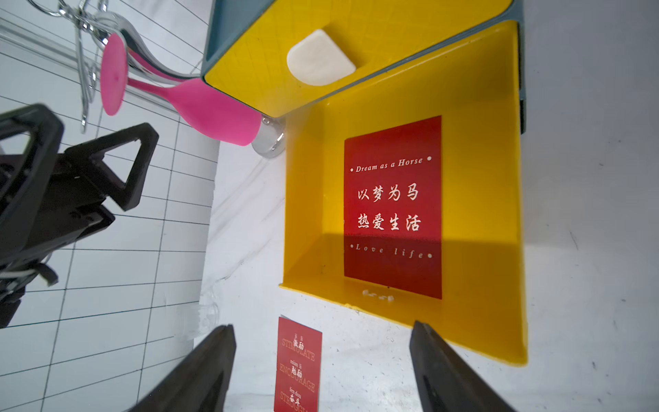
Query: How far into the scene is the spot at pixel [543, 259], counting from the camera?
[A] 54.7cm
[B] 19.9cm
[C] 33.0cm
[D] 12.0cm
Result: B
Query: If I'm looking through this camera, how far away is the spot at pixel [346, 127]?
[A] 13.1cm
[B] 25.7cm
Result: B
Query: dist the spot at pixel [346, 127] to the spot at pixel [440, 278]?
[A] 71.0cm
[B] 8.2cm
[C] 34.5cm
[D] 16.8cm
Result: D
